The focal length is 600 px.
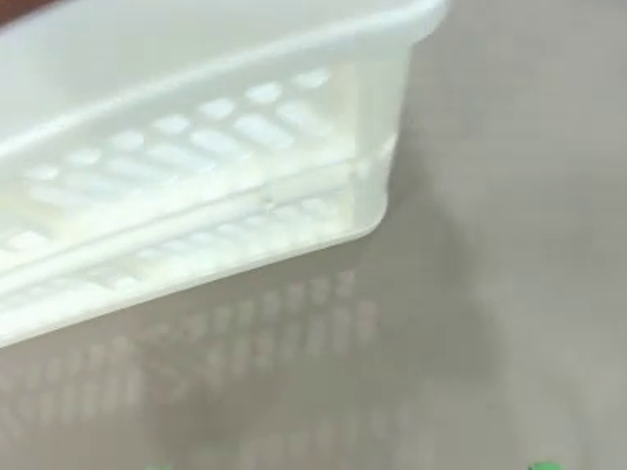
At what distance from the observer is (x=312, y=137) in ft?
0.50

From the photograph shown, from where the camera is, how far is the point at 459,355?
0.25 m

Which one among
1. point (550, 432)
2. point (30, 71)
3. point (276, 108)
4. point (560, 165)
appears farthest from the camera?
point (560, 165)

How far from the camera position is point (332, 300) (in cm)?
25.5

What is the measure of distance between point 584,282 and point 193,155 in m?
0.19

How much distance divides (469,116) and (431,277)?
80mm

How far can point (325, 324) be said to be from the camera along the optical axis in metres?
0.25

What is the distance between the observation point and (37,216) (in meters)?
0.15

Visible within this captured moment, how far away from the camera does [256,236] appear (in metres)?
0.23

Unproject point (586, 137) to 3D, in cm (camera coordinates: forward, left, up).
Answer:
(26.8, -13.2, 5.0)

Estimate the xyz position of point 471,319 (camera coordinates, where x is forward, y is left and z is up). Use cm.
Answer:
(25.0, -6.8, -3.5)

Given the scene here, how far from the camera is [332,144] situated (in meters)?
0.16

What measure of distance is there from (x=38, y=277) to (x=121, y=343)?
8.5 centimetres

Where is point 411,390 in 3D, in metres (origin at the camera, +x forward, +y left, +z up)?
(0.244, -0.042, -0.065)

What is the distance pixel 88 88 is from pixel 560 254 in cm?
22.2

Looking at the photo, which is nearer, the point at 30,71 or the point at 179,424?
the point at 30,71

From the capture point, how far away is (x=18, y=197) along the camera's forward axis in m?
0.14

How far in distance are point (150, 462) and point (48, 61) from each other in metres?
0.21

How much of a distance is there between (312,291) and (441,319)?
0.186 feet

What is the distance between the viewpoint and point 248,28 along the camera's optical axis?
0.297 ft

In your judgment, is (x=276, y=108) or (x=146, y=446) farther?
(x=146, y=446)

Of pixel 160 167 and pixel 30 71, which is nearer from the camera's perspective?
pixel 30 71

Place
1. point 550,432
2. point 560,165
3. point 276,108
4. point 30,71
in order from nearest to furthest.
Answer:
1. point 30,71
2. point 276,108
3. point 550,432
4. point 560,165
